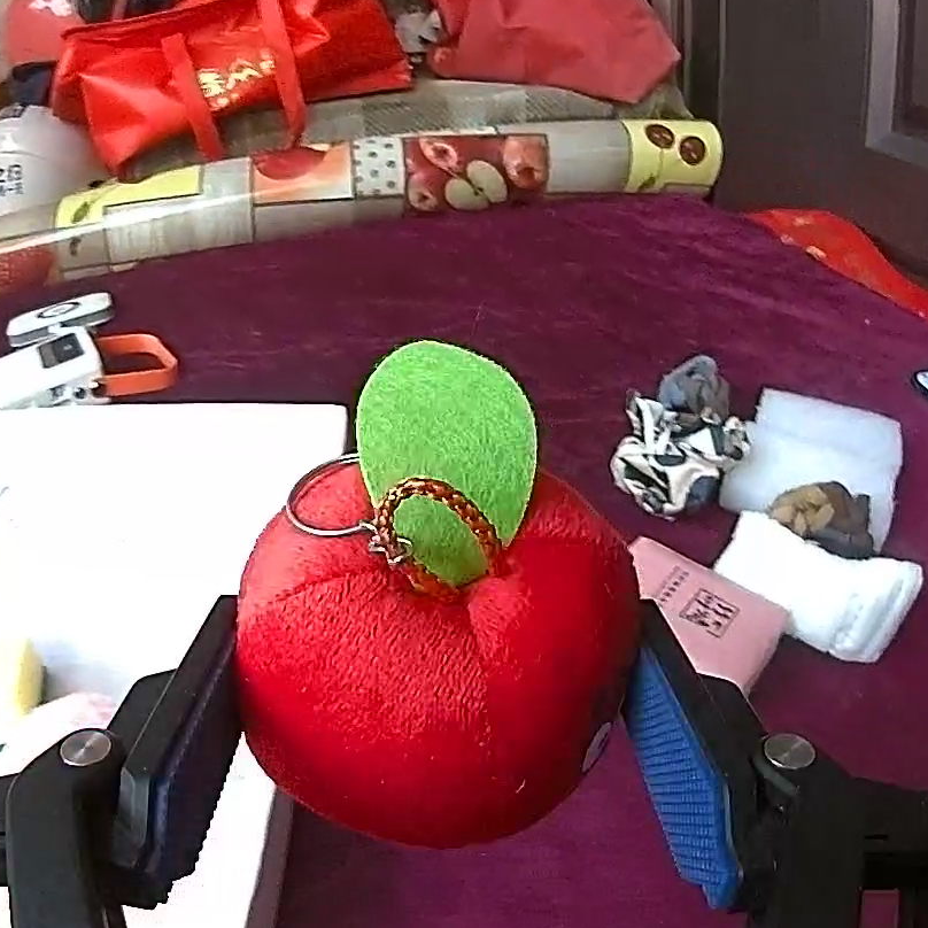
After img = np.flipud(img), which side of the red plush apple located at x=432, y=670 is the pink packet located at x=708, y=624 on, right or left?
right
Which half of the frame is the worse place to drop a tool that must not touch the part of the crumpled patterned cloth located at x=679, y=440, right or left?
right
Does the part of the crumpled patterned cloth located at x=679, y=440 lie within pixel columns 0 to width / 2?
no
If someone at the camera is told to take the rightmost of the two, which do they pick, the pink packet located at x=708, y=624 or the red plush apple located at x=432, y=670?
the pink packet
